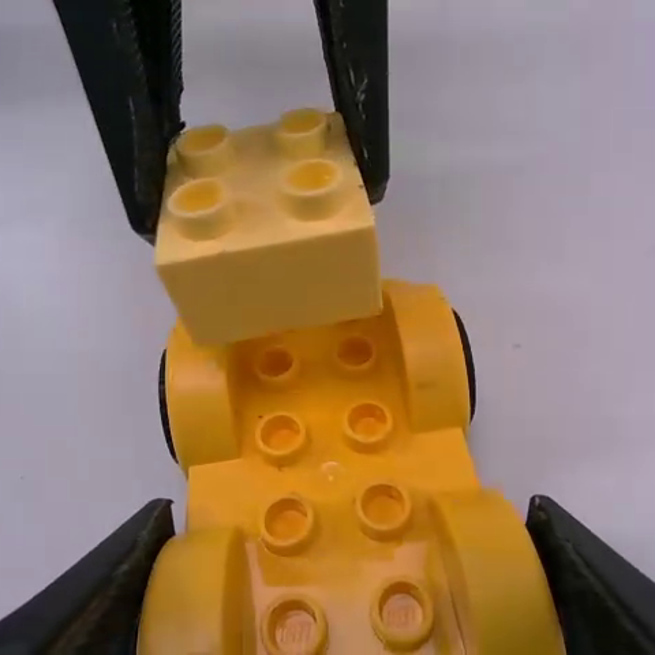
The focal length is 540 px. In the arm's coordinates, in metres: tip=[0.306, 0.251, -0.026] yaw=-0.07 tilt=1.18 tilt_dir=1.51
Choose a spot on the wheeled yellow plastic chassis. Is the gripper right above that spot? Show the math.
Wheeled yellow plastic chassis: pixel (328, 456)
Spot straight below the gripper: (356, 530)
Offset right in the image ≈ -0.005 m
Offset up in the image ≈ 0.010 m
Image right, in the arm's axes = (cos(yaw), sin(yaw)) = (cos(-0.07), sin(-0.07)) = (0.998, -0.070)
Image up, in the arm's axes = (-sin(yaw), cos(yaw)) = (0.070, 0.998)
Move = offset right × image right + offset up × image up = -0.005 × (0.998, -0.070) + 0.010 × (0.070, 0.998) = (-0.004, 0.010) m
Goal = tip + move = (0.306, 0.251) + (-0.004, 0.010) = (0.302, 0.261) m
Length of the move = √((-0.004)² + 0.010²) = 0.011 m
Lined up (within 0.02 m)? 0.011 < 0.02, so yes
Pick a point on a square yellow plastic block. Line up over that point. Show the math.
Square yellow plastic block: pixel (277, 279)
Spot straight below the gripper: (356, 530)
Offset right in the image ≈ -0.011 m
Offset up in the image ≈ 0.023 m
Image right, in the arm's axes = (cos(yaw), sin(yaw)) = (cos(-0.07), sin(-0.07)) = (0.998, -0.070)
Image up, in the arm's axes = (-sin(yaw), cos(yaw)) = (0.070, 0.998)
Move = offset right × image right + offset up × image up = -0.011 × (0.998, -0.070) + 0.023 × (0.070, 0.998) = (-0.009, 0.024) m
Goal = tip + move = (0.306, 0.251) + (-0.009, 0.024) = (0.297, 0.275) m
Length of the move = √((-0.009)² + 0.024²) = 0.026 m
Already lined up (within 0.02 m)? 0.026 ≥ 0.02, so no
